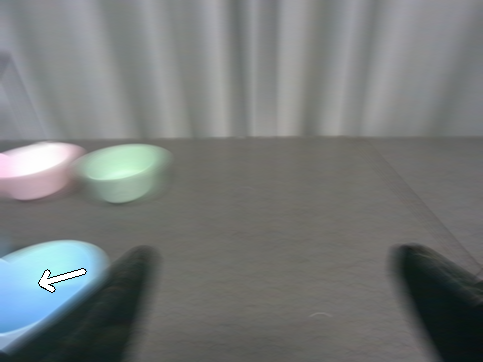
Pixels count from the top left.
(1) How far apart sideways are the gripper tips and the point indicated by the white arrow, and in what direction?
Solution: 0.159 meters to the left
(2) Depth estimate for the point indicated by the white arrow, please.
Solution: 0.224 meters
